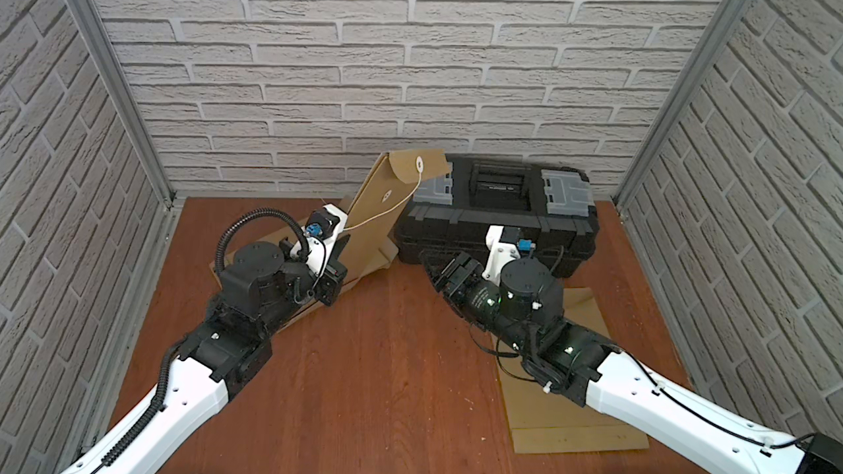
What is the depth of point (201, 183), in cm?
124.3
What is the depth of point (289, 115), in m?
1.092
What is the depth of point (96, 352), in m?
0.973
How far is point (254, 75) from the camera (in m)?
1.016
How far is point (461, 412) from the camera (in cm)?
89.4
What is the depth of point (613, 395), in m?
0.513
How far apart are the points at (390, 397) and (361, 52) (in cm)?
68.7
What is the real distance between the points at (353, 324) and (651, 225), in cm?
77.1
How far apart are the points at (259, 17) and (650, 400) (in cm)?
88.8
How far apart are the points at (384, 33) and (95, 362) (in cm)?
88.1
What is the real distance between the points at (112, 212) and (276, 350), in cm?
46.0
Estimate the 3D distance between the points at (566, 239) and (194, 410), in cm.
76.8
